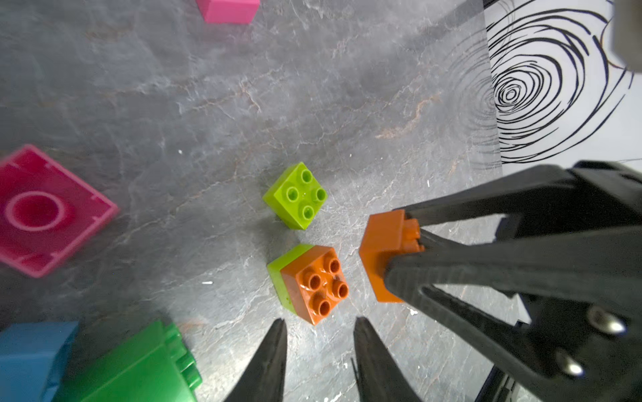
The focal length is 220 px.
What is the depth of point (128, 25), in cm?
11.6
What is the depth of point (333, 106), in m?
0.20
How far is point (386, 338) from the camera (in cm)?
22.6
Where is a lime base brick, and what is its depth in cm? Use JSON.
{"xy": [297, 252], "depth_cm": 15.3}
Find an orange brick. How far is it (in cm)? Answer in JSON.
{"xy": [313, 275], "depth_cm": 12.6}
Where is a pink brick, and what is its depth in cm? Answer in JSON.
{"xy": [219, 15], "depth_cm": 13.8}
